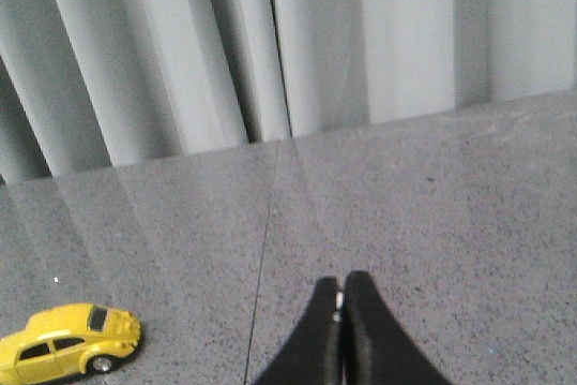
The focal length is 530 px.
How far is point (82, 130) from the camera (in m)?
0.728
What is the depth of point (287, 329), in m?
0.374
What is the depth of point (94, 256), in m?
0.509
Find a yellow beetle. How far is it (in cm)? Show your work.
Location: (72, 338)
Edge pixels: (55, 308), (73, 373)
Apparent size = √((73 - 55)² + (373 - 308)²) = 67 px
Actual size ≈ 4.7 cm
Depth = focal length · actual size / apparent size = 530 · 4.7 / 67 = 37.2 cm
